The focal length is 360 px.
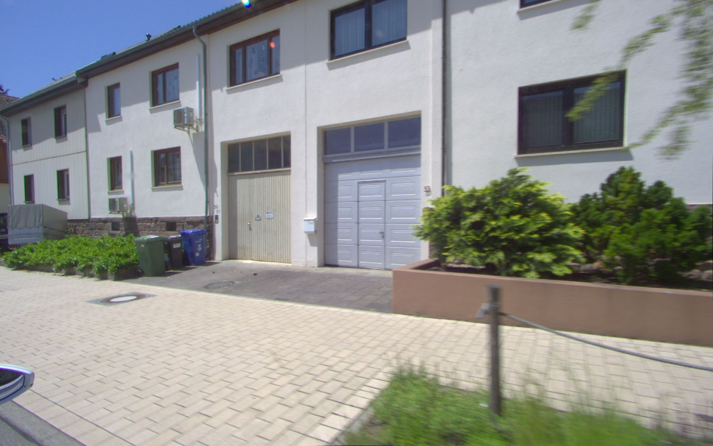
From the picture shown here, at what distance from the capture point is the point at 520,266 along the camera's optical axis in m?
5.13

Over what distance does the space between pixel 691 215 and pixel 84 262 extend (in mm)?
13421

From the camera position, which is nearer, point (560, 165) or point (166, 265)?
point (560, 165)

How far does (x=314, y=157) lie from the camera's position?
991 cm

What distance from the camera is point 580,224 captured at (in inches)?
209

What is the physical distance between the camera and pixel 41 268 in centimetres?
1213

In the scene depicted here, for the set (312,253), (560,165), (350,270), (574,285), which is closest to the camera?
(574,285)

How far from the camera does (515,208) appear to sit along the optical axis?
5.30 m

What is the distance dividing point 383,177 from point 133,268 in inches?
290

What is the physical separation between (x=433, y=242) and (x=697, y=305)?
3222mm

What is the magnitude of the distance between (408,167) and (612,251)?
4.86m

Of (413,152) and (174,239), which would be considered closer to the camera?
(413,152)

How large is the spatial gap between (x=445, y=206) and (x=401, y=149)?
3.41 meters

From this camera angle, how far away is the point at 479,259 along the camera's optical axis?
5.33 meters

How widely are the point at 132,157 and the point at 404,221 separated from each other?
11.5 meters

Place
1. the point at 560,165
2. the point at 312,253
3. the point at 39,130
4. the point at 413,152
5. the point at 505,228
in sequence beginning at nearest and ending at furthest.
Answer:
the point at 505,228, the point at 560,165, the point at 413,152, the point at 312,253, the point at 39,130

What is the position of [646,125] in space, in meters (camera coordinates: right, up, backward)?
(5.00, 1.72, -6.29)

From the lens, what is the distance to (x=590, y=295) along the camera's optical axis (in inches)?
168

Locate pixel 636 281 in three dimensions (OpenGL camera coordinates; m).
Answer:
(3.55, -0.63, -4.63)

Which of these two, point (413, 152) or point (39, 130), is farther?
point (39, 130)

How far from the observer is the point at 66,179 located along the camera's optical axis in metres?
17.6

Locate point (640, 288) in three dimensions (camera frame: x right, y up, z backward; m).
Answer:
(3.63, -0.72, -4.68)

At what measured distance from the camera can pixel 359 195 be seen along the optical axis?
9571 mm
